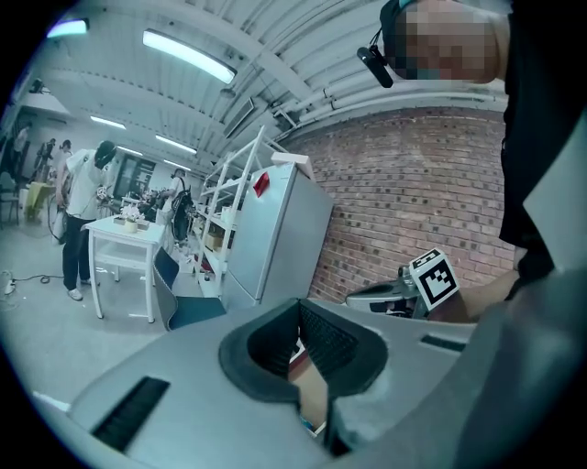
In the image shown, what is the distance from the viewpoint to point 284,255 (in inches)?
33.30

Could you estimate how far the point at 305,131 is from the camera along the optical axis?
1.705 m

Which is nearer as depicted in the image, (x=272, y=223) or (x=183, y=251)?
(x=272, y=223)

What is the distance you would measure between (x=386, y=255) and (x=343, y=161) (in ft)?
3.087

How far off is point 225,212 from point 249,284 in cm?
73.7

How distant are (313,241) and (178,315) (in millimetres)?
1042

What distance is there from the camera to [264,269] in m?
0.752

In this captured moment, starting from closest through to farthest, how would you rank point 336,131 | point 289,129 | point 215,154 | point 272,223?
point 272,223, point 336,131, point 289,129, point 215,154

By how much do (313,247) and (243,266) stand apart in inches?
20.64

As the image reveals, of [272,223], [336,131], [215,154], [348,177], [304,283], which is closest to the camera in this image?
[272,223]

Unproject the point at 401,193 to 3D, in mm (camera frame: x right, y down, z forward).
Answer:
(770, -283, 836)

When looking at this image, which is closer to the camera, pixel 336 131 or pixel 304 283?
pixel 304 283

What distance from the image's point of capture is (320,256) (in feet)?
3.955

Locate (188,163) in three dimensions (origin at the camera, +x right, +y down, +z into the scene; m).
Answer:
(-3.737, -2.444, 3.853)

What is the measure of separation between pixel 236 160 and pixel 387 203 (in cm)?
188.7

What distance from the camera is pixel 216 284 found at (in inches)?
42.62

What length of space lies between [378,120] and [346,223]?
1.107 metres

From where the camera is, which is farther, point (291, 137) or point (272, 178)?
point (291, 137)

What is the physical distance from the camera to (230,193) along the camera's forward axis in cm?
174.6

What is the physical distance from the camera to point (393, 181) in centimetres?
88.7

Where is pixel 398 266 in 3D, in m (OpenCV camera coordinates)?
(0.687, 0.222, 0.778)

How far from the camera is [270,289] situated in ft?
2.656

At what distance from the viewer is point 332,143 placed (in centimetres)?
135.2
